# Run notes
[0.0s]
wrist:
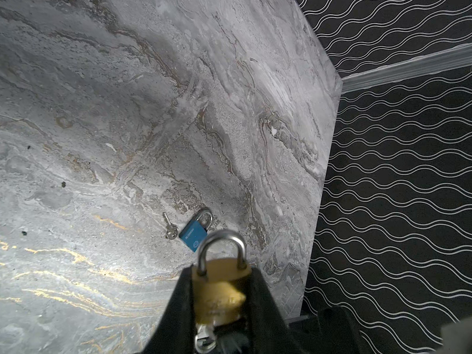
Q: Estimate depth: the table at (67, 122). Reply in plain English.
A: 0.203m or so.
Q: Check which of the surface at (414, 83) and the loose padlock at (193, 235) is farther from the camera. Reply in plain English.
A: The surface at (414, 83) is further away.
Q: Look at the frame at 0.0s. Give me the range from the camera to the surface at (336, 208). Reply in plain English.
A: 0.650m.
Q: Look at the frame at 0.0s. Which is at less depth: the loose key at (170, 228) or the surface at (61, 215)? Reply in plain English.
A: The surface at (61, 215) is closer to the camera.
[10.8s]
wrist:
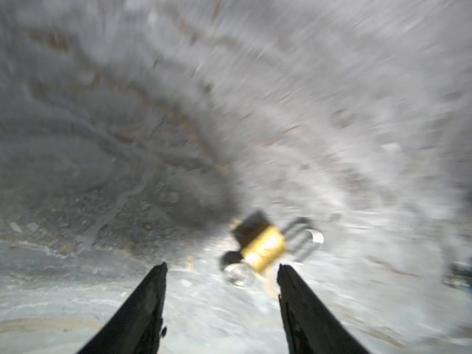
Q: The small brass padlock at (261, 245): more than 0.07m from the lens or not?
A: yes
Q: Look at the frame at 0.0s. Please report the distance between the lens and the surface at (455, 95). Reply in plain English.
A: About 0.529m.
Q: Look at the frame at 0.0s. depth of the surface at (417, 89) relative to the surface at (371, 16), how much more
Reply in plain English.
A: About 0.080m further away.
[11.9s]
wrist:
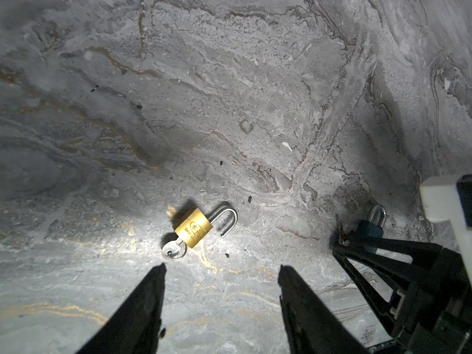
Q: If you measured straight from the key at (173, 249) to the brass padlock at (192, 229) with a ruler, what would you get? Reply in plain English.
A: 0.022m or so.
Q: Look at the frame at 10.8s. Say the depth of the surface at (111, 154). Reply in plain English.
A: The depth is 0.098m.
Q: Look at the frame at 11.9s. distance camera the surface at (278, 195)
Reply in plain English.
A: 0.207m.
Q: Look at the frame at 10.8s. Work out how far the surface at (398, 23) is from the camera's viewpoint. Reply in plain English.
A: 0.135m or so.
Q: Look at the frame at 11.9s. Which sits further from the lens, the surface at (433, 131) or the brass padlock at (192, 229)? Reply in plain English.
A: The surface at (433, 131) sits farther back.
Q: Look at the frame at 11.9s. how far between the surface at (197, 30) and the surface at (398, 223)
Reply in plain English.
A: About 0.364m, straight-line.
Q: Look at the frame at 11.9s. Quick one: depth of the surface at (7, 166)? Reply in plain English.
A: The surface at (7, 166) sits about 0.109m away.
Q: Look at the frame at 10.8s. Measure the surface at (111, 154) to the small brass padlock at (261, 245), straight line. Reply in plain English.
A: About 0.097m, straight-line.
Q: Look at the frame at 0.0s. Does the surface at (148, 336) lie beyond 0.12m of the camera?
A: yes
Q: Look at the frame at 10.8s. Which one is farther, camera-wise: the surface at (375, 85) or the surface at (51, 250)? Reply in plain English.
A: The surface at (375, 85), I'd say.
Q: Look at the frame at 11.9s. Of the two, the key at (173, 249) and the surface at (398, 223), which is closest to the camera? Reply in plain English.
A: The key at (173, 249) is closer.
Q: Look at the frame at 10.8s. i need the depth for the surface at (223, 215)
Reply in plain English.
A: About 0.123m.
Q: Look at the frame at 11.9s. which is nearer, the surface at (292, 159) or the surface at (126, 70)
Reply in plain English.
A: Looks like the surface at (126, 70).
